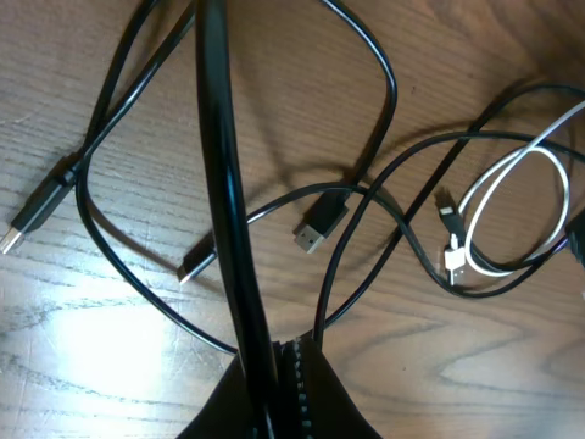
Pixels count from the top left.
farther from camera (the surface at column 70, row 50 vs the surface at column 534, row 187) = surface at column 534, row 187
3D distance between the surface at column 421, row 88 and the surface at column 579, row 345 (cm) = 34.0
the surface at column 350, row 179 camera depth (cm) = 22.6
